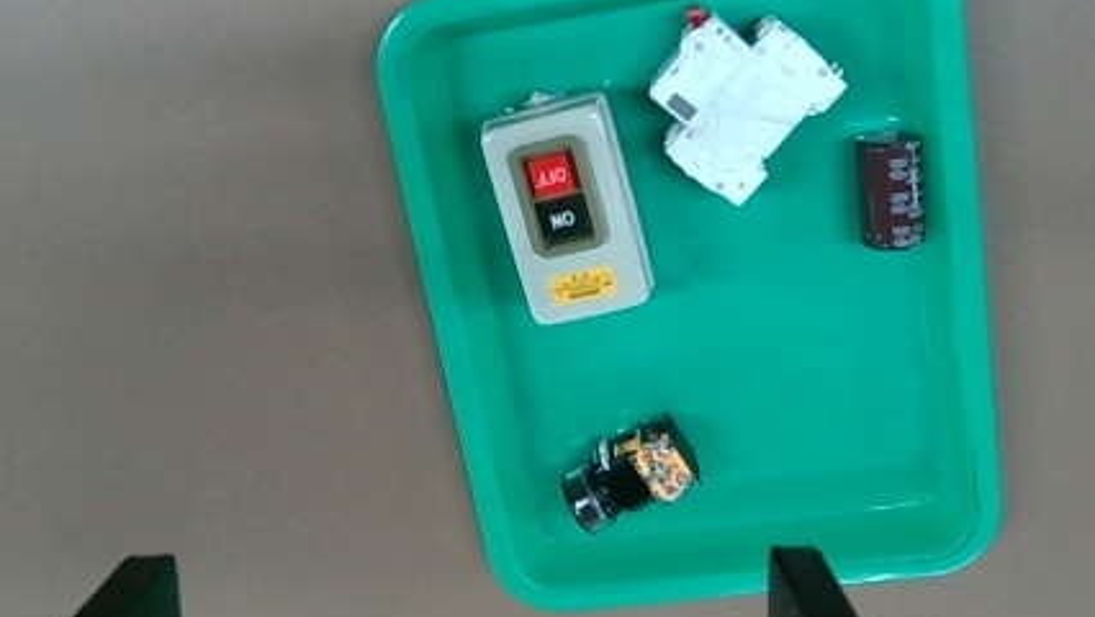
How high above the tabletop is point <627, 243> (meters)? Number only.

0.048

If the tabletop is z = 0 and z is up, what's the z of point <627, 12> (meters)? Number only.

0.000

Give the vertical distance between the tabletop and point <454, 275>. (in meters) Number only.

0.026

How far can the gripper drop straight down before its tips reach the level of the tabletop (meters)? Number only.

0.336

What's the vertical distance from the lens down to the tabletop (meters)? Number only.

0.475

